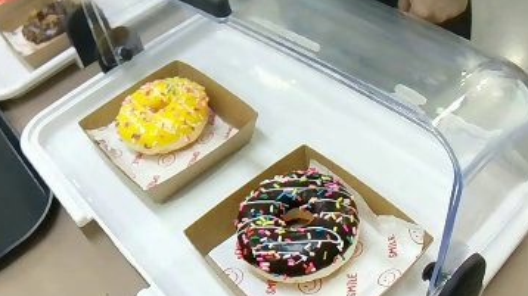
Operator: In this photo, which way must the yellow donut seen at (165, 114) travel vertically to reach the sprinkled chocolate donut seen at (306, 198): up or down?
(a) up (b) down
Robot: b
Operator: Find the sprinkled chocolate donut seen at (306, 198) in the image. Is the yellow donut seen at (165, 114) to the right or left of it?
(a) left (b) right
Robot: a
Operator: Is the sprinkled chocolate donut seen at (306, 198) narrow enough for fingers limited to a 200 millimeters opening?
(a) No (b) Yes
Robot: b
